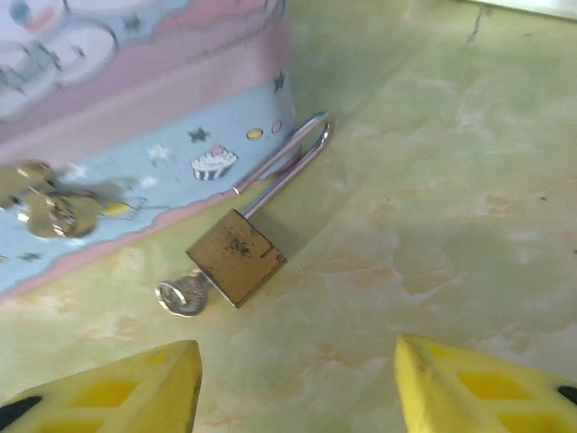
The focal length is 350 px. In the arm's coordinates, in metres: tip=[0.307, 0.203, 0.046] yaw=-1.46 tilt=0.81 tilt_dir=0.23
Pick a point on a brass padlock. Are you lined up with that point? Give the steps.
Brass padlock: at (236, 257)
Going straight down, the gripper lands at: (310, 353)
Offset right in the picture ≈ -0.025 m
Offset up in the picture ≈ 0.034 m
Picture right, in the arm's axes = (cos(yaw), sin(yaw)) = (cos(-1.46), sin(-1.46)) = (0.111, -0.994)
Picture up, in the arm's axes = (-sin(yaw), cos(yaw)) = (0.994, 0.111)
Move = offset right × picture right + offset up × picture up = -0.025 × (0.111, -0.994) + 0.034 × (0.994, 0.111) = (0.031, 0.029) m
Goal = tip + move = (0.307, 0.203) + (0.031, 0.029) = (0.338, 0.232) m
Distance to move = √(0.031² + 0.029²) = 0.042 m
Lined up (within 0.02 m)? 0.042 ≥ 0.02, so no
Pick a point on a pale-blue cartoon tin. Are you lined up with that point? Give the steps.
Pale-blue cartoon tin: at (135, 108)
Going straight down, the gripper lands at: (310, 353)
Offset right in the picture ≈ -0.036 m
Offset up in the picture ≈ 0.058 m
Picture right, in the arm's axes = (cos(yaw), sin(yaw)) = (cos(-1.46), sin(-1.46)) = (0.111, -0.994)
Picture up, in the arm's axes = (-sin(yaw), cos(yaw)) = (0.994, 0.111)
Move = offset right × picture right + offset up × picture up = -0.036 × (0.111, -0.994) + 0.058 × (0.994, 0.111) = (0.054, 0.042) m
Goal = tip + move = (0.307, 0.203) + (0.054, 0.042) = (0.361, 0.245) m
Distance to move = √(0.054² + 0.042²) = 0.068 m
Lined up (within 0.02 m)? 0.068 ≥ 0.02, so no
